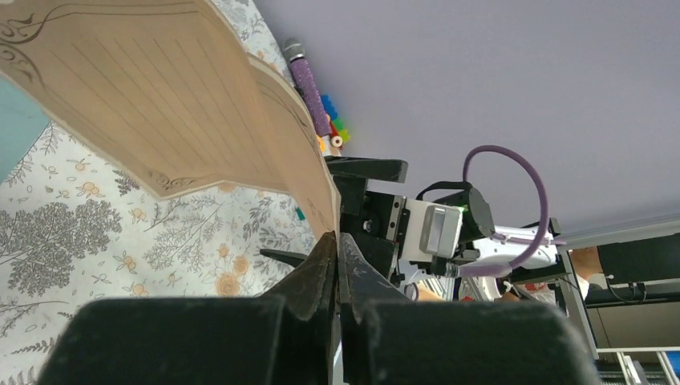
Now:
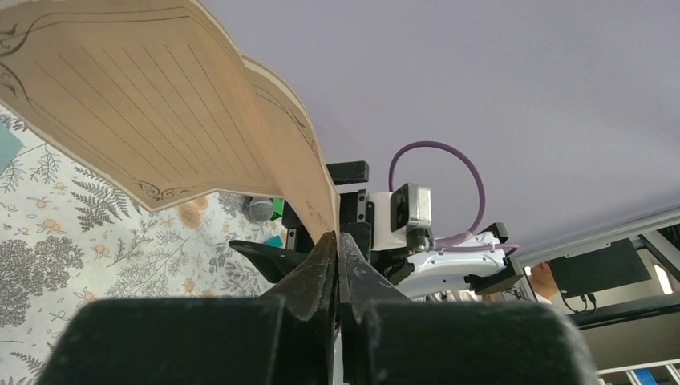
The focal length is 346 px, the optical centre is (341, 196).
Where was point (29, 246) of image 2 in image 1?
[70, 209]
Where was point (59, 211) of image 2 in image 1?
[98, 174]
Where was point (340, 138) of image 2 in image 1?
[382, 100]
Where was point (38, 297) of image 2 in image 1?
[81, 259]
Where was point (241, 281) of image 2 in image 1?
[274, 247]
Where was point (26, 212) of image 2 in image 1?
[66, 175]
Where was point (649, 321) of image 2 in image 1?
out of view
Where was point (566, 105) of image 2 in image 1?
[652, 74]
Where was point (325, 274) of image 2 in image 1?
on the gripper
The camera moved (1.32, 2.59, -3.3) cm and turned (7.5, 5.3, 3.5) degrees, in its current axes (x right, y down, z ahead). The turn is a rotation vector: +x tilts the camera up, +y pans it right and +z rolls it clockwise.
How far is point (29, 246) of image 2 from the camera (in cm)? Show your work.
Same point in image 1: (70, 209)
Lens distortion: small
Without the rotation = (70, 209) rotated by (-7.5, -5.3, -3.5) degrees = (11, 277)
Disparity in y = 277 − 246 = 31 px
Pixels from centre = 277 − 196 = 81 px
Depth = (focal length × move down − pixels from centre × move ahead) / disparity = (346 × 2.59 − 81 × (-3.3)) / 31 = (896.14 − (-267.3)) / 31 = 1163.44 / 31 = 37.5 cm
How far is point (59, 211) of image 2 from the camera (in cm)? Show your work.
Same point in image 1: (98, 174)
Lens distortion: small
Without the rotation = (98, 174) rotated by (-7.5, -5.3, -3.5) degrees = (46, 236)
Disparity in y = 236 − 211 = 25 px
Pixels from centre = 236 − 196 = 40 px
Depth = (focal length × move down − pixels from centre × move ahead) / disparity = (346 × 2.59 − 40 × (-3.3)) / 25 = (896.14 − (-132)) / 25 = 1028.14 / 25 = 41.1 cm
